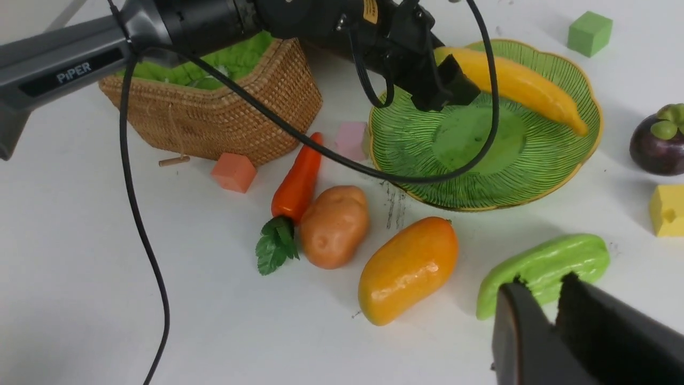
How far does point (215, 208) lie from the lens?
0.61m

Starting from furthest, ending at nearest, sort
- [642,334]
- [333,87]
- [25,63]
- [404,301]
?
[333,87], [404,301], [25,63], [642,334]

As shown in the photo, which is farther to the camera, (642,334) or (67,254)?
(67,254)

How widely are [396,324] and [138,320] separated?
0.30 meters

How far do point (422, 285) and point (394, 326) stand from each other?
0.06 m

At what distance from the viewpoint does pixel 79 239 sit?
2.123 feet

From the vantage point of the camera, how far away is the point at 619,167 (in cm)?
50.7

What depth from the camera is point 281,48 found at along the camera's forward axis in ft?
1.85

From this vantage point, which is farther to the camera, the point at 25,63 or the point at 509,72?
the point at 509,72

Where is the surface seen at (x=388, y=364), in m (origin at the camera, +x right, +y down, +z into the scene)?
(0.034, 0.152, 0.452)

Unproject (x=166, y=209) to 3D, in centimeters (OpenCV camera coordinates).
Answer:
(-24.3, 1.1, 63.6)

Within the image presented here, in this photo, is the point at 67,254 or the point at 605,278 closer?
the point at 605,278

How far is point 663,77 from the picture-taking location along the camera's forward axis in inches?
21.98

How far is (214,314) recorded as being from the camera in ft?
1.74

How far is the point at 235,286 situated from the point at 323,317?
0.12 metres

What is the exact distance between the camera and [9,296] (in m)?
0.62

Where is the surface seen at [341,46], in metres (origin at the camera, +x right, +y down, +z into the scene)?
(-0.009, -0.127, 0.398)

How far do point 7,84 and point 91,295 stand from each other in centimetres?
34.6

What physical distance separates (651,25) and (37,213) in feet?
2.84

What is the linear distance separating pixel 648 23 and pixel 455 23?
0.798ft

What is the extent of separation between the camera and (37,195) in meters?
0.72

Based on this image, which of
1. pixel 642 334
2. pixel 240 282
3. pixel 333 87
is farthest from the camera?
pixel 333 87

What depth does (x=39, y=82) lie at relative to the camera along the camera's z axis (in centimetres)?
32.4
